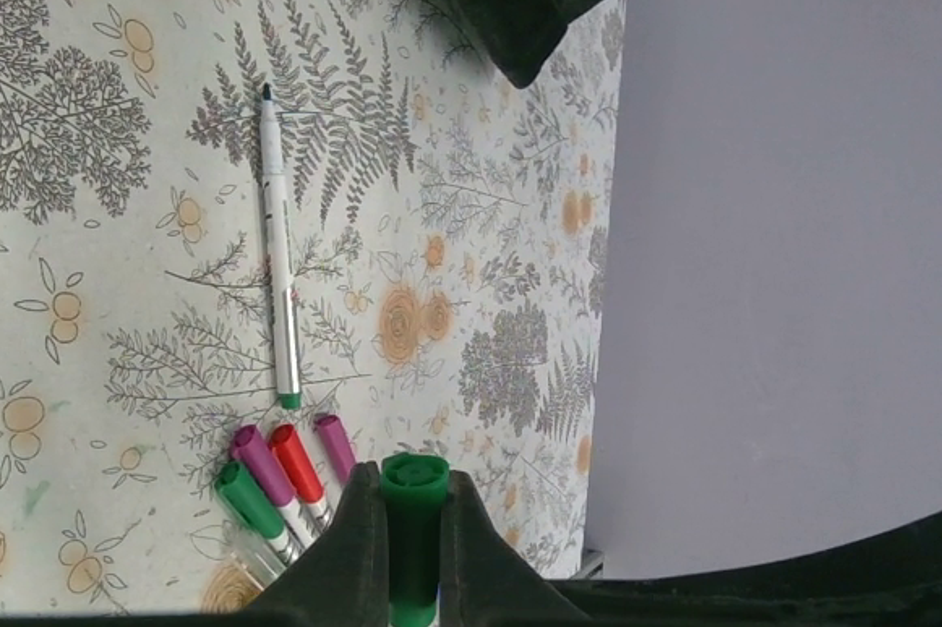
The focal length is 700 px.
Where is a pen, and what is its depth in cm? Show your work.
Location: (273, 156)
Endpoints: (267, 84), (289, 409)
Apparent size = √((289 - 267)² + (409 - 84)²) = 326 px
True size ≈ 13.4 cm
Distance from the camera = focal length · true size / apparent size = 700 · 13.4 / 326 = 28.8 cm
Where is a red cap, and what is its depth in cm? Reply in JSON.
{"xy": [287, 447], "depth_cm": 30.7}
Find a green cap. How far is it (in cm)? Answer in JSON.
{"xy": [239, 491], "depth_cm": 28.3}
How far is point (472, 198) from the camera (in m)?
0.45
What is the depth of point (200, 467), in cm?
27.6
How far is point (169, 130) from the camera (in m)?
0.25
